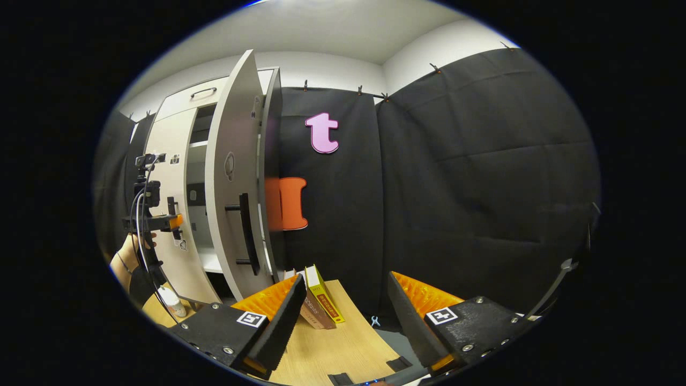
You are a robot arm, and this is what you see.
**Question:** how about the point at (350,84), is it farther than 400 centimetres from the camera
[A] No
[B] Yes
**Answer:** A

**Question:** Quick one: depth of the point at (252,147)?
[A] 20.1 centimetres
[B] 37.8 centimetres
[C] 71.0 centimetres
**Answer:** B

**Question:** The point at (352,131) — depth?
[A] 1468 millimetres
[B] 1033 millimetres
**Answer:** B

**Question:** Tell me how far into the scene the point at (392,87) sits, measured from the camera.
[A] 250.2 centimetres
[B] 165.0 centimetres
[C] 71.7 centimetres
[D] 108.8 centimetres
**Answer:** B

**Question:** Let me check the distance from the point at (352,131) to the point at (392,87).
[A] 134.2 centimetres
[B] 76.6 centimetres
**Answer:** A

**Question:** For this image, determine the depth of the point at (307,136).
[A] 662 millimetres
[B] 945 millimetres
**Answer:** B

